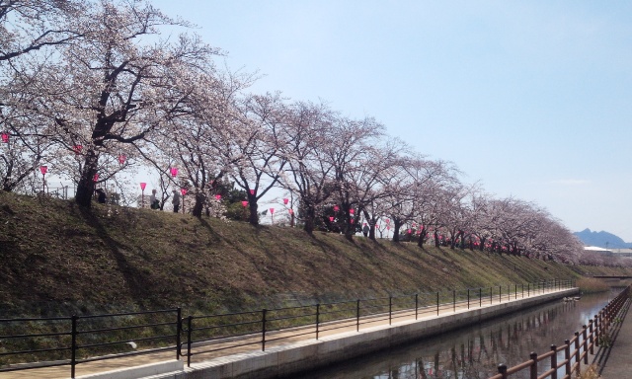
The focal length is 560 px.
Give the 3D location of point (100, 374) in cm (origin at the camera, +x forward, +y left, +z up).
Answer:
(997, 382, -328)

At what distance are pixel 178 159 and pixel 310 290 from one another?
8151 mm

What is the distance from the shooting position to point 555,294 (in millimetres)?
47875

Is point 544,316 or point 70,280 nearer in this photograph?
point 70,280

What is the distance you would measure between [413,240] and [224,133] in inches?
2155

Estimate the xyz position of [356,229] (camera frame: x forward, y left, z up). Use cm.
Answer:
(5919, -431, -420)

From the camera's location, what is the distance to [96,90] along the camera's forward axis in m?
18.1

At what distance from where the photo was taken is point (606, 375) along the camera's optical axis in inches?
527

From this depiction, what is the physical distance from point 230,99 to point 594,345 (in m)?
20.5

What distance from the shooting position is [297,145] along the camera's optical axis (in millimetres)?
35875

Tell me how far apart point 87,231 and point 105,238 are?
59cm

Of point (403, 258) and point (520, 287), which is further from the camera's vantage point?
point (520, 287)

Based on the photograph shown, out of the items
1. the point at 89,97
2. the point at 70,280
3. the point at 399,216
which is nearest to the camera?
the point at 70,280

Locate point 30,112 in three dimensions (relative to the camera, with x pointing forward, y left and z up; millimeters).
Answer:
(15641, 7937, 2152)

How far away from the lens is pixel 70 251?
53.5 feet

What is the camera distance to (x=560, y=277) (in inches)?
3031

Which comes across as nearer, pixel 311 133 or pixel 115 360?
pixel 115 360

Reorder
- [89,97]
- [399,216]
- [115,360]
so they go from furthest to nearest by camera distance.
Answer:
[399,216] > [89,97] > [115,360]

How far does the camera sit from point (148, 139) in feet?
63.6

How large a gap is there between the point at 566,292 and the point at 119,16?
47157 mm

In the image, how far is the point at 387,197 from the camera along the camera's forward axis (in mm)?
43844

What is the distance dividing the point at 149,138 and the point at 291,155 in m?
14.0

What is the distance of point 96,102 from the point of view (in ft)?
59.7
